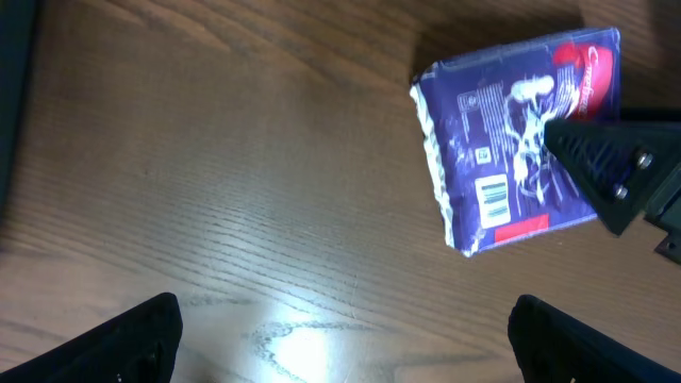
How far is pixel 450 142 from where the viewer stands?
0.222 m

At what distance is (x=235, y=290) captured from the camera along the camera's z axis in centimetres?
27.8

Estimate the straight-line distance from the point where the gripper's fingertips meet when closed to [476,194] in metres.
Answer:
0.164

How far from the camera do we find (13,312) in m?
0.268

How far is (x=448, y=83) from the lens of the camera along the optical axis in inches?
8.42

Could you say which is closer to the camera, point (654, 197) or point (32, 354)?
point (654, 197)

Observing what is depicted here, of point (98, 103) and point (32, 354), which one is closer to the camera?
point (98, 103)

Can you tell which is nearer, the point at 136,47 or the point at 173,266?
the point at 136,47

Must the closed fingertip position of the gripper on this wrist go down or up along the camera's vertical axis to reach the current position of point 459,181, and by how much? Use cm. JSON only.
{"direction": "up", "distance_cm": 4.1}

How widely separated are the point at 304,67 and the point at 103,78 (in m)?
0.143

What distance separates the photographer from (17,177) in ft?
0.822

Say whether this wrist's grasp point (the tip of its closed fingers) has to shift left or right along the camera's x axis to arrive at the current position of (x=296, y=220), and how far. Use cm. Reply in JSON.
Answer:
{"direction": "left", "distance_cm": 3.6}

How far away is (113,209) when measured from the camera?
0.852 feet

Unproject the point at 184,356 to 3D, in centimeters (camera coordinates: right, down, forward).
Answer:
(-13.2, 13.7, 28.4)

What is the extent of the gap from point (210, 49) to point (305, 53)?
6.8 cm

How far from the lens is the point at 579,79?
0.216 m

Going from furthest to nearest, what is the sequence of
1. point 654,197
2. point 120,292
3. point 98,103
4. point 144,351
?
point 120,292 → point 98,103 → point 654,197 → point 144,351

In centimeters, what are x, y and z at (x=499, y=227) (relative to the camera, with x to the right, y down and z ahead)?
(10.6, 2.4, 23.5)

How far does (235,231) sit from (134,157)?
0.092m

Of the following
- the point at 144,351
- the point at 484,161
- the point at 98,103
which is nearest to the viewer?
the point at 144,351

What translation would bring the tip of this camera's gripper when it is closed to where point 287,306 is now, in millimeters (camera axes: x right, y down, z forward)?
(-45, 60, 188)

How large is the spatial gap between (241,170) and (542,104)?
213mm

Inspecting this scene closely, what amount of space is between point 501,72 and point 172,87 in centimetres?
22.4

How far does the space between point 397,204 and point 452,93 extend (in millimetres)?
97

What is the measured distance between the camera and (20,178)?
9.88 inches

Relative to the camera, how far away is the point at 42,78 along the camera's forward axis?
0.241m

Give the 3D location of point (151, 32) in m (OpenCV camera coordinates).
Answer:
(-0.135, -0.113, 0.241)
